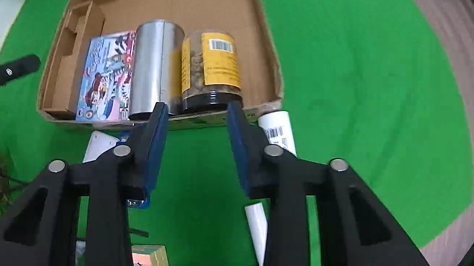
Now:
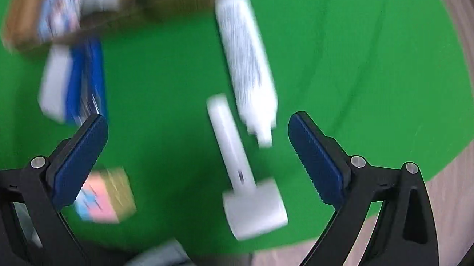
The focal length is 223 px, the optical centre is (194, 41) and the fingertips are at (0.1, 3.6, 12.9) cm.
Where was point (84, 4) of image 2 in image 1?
[133, 102]
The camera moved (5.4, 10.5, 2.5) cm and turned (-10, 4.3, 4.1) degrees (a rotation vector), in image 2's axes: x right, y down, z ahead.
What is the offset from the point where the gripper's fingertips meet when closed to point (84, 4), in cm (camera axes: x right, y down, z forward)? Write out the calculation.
Match in image 1: (133, 102)
Lens distortion: too large to triangulate
Estimated depth ≈ 31.2 cm
Right of the camera ≈ -17.2 cm
Down from the camera ≈ -5.8 cm
From the fingertips = (right, down, depth) - fingertips = (-17.2, -5.8, 31.2) - (0.1, 3.6, 12.9) = (-17.3, -9.4, 18.3) cm
Between the fingers? no
